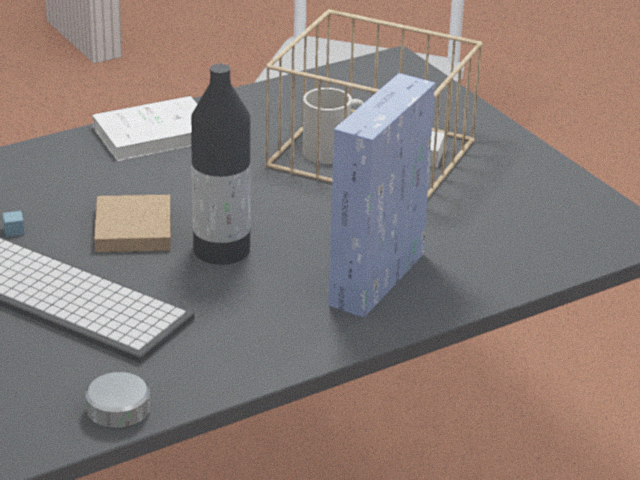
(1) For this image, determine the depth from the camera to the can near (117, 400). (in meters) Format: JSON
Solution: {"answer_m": 2.17}
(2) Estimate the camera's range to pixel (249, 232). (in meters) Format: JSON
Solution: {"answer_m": 2.52}
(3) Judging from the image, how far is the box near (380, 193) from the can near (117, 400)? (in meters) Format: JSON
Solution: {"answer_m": 0.47}
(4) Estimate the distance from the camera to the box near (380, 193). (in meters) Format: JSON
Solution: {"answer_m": 2.33}
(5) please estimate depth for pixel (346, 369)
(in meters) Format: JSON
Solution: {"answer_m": 2.30}
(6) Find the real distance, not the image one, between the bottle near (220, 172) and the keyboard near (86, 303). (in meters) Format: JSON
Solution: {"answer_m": 0.27}
